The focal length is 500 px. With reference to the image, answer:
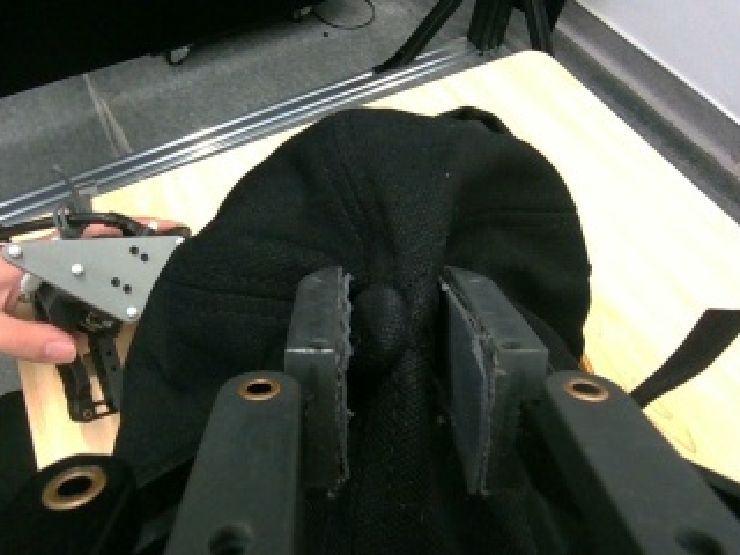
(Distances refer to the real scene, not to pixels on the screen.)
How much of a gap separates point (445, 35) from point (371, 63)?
26.9 centimetres

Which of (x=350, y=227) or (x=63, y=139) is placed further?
(x=63, y=139)

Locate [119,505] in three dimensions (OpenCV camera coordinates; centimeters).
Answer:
(-2.7, 2.5, 5.3)

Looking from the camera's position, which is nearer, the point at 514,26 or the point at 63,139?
the point at 63,139

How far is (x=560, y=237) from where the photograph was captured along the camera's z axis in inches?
6.23

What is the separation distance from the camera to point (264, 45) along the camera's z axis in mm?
1533

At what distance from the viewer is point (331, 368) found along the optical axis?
0.249 feet

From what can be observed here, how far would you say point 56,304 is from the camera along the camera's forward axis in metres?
0.29

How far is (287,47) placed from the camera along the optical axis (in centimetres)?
153.0

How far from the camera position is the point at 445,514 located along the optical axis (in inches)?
3.48

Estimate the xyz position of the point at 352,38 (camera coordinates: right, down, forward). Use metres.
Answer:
(-0.055, -0.749, 1.567)

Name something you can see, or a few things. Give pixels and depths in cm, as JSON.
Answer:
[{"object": "cap", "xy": [380, 183], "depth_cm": 12.1}]

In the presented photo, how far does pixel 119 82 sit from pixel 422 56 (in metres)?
0.89

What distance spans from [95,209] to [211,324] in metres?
0.39

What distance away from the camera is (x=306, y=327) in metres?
0.08

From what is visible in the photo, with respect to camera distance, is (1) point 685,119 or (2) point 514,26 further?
(2) point 514,26

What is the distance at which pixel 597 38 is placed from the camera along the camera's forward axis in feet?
5.01

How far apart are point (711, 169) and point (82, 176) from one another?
160.9 cm
